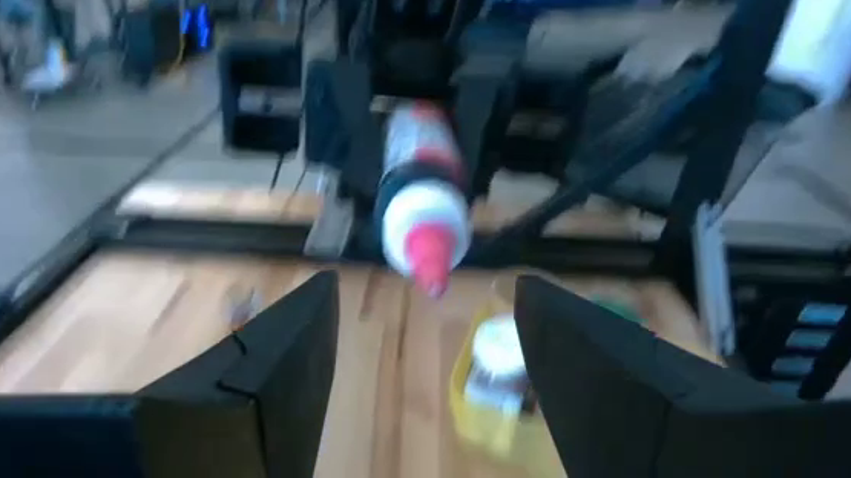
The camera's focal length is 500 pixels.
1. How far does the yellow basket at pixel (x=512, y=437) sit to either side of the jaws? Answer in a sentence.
The side-to-side move that centers the gripper on the yellow basket is 0.087 meters to the right.
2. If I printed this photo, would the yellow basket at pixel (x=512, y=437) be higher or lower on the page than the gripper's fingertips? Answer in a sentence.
In the photo, the yellow basket at pixel (x=512, y=437) appears lower than the gripper's fingertips.
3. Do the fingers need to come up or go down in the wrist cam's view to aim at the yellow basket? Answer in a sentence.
For the jaws to point directly at the yellow basket, the camera frame direction is down.
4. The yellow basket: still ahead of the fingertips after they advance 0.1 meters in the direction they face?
yes
